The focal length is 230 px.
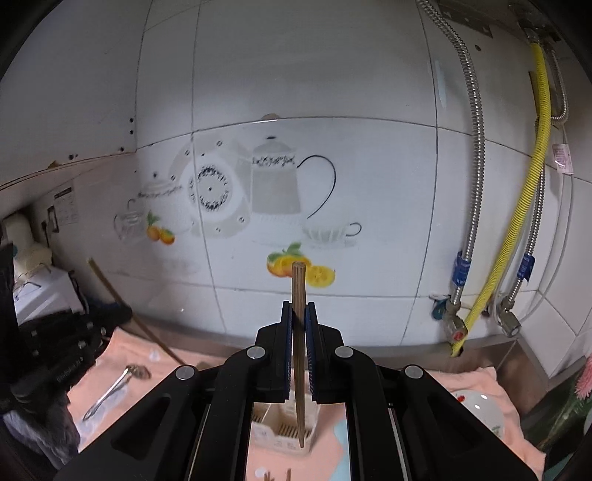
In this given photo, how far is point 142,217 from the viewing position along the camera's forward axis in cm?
33.6

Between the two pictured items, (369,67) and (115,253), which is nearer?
(369,67)

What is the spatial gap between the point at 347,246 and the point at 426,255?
0.118m

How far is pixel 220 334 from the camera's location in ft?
1.343

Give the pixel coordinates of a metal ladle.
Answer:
(114, 388)

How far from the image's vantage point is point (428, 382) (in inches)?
2.03

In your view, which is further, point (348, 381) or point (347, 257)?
point (347, 257)

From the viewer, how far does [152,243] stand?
35.5 cm

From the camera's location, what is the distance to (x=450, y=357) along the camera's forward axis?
0.327 m

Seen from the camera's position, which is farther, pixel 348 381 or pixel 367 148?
pixel 367 148

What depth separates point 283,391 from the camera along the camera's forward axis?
2.33 inches

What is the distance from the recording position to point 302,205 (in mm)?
289

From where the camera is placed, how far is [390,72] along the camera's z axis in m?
0.199

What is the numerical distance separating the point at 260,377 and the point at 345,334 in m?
0.331

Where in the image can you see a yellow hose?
(532, 184)

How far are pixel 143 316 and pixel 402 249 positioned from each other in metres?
0.556

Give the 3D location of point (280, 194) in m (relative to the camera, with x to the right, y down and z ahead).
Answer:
(-0.020, -0.074, 0.288)

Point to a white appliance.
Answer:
(40, 296)

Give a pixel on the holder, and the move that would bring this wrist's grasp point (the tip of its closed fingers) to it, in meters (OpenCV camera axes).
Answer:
(275,435), offset (-0.027, 0.204, 0.097)

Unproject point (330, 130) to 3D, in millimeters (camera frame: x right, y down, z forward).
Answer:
(42, -146, 245)

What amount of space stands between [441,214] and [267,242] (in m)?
0.247
